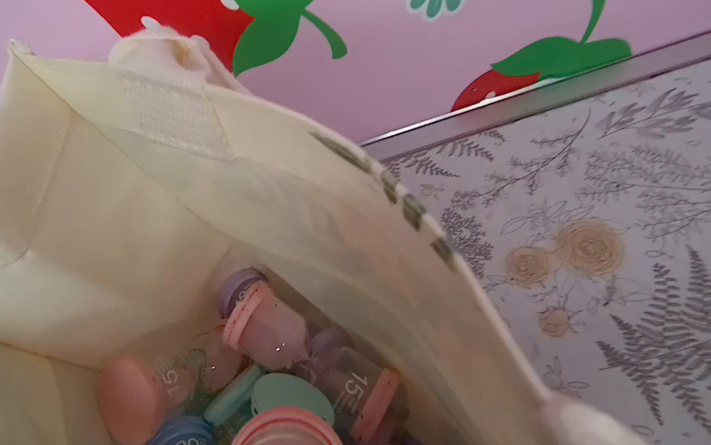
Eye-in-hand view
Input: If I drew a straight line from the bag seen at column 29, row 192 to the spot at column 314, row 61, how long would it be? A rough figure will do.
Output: Roughly 23 cm in a straight line.
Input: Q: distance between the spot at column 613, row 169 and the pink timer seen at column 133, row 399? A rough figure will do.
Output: It's about 34 cm.
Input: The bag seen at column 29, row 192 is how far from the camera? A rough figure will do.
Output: Roughly 16 cm.
